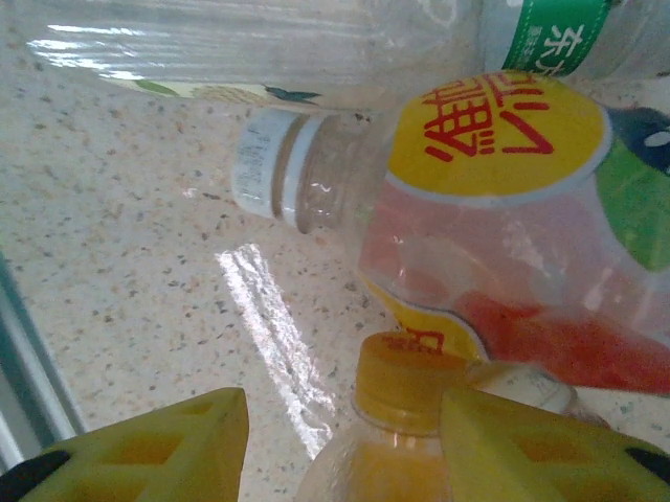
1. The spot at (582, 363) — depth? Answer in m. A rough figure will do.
0.08 meters.
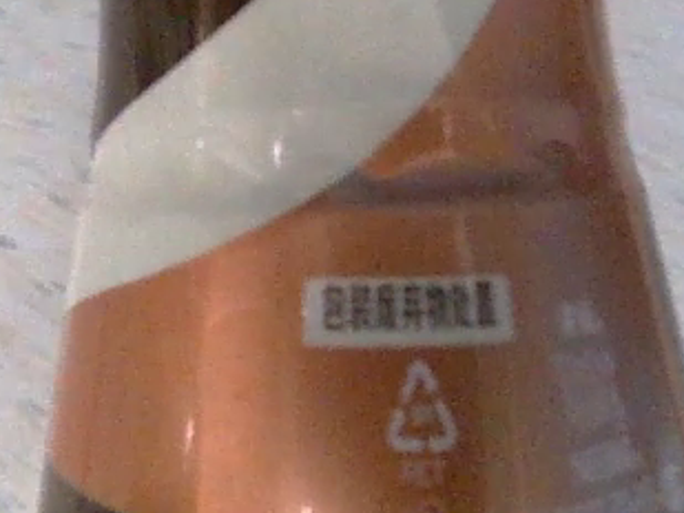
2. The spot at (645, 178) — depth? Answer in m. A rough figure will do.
0.21 meters.
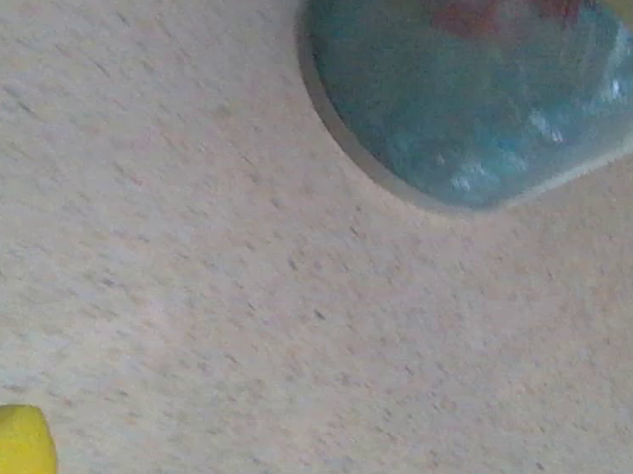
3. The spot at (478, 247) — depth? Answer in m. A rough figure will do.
0.44 meters.
